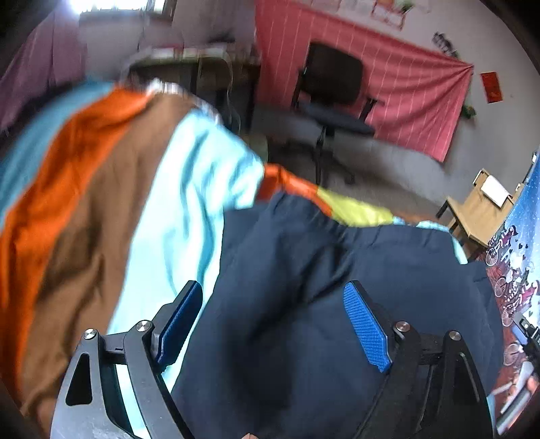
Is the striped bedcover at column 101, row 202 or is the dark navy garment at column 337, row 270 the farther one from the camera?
the striped bedcover

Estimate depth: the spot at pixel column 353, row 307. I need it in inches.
3.9 inches

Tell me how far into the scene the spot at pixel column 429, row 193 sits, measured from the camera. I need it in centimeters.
171.7 centimeters

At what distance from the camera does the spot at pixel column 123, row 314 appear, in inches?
8.4 inches

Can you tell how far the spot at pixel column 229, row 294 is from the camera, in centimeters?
17.0 centimeters

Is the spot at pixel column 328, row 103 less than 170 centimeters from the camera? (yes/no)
yes

